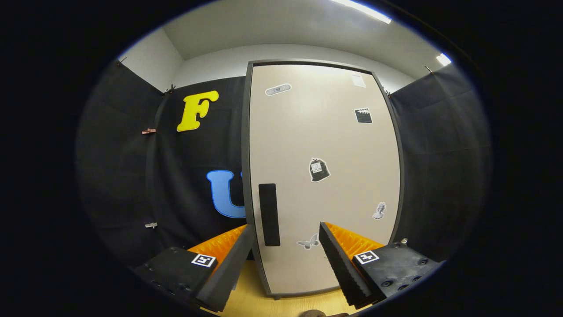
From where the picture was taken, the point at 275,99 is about 27.9 centimetres away.
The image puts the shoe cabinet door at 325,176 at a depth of 26.7 centimetres.
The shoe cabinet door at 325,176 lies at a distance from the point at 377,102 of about 25.2 centimetres.
